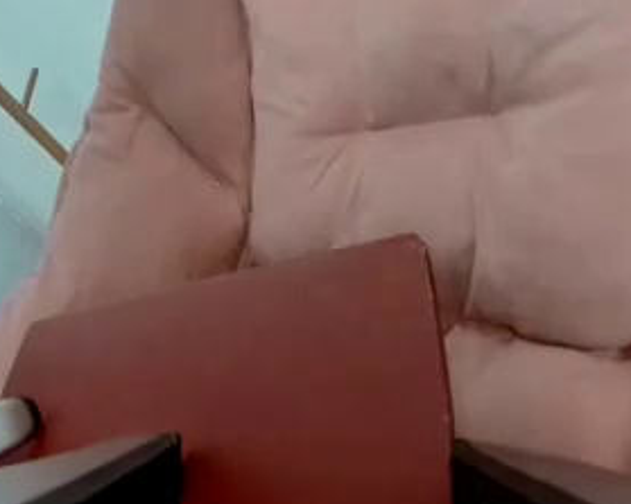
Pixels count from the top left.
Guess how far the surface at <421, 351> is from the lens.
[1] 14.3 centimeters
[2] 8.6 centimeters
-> [2] 8.6 centimeters
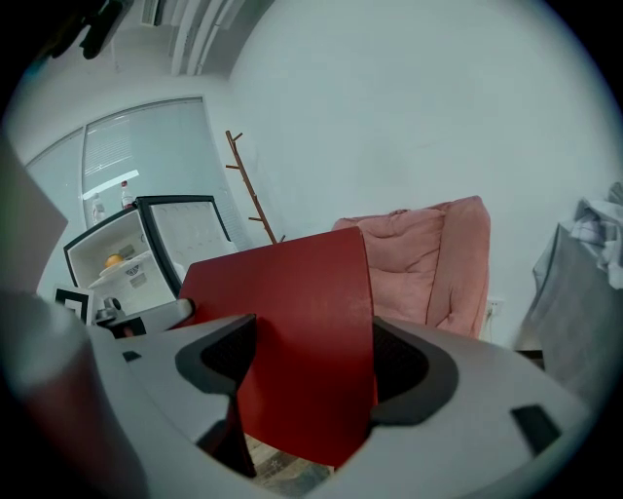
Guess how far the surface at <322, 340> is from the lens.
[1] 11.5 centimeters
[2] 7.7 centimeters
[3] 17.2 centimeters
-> [2] 7.7 centimeters
